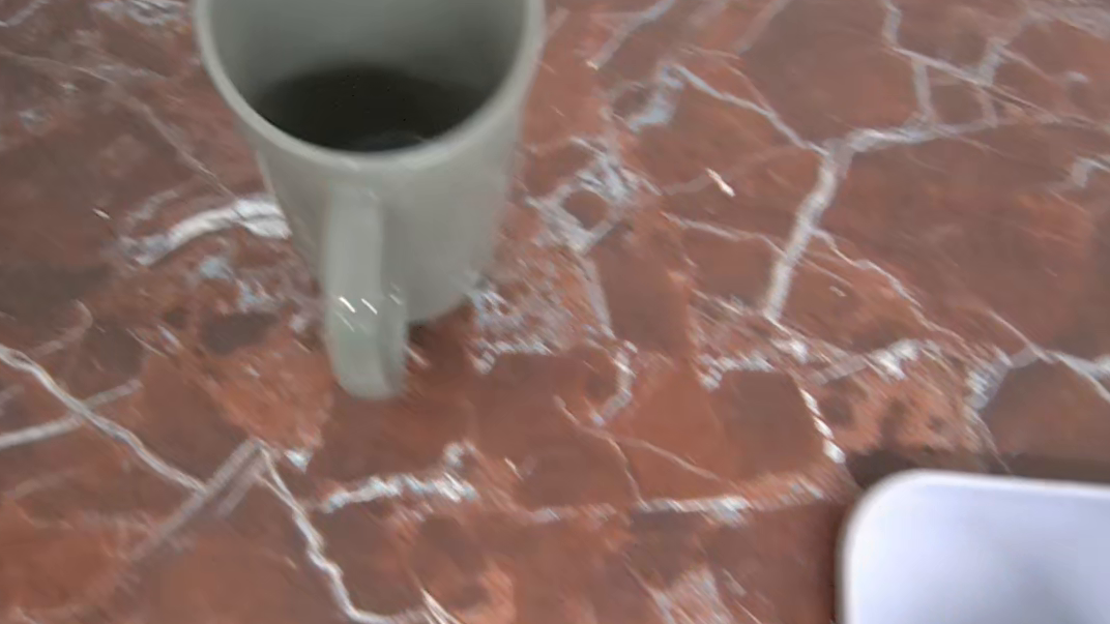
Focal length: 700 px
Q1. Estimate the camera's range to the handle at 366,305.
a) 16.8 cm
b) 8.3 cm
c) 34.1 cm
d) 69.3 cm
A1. a

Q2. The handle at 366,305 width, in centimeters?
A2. 1.8 cm.

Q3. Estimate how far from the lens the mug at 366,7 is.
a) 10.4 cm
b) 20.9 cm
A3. b

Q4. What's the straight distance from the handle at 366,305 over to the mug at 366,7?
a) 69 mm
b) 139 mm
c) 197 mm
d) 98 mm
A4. d

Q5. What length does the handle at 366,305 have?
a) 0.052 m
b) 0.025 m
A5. a

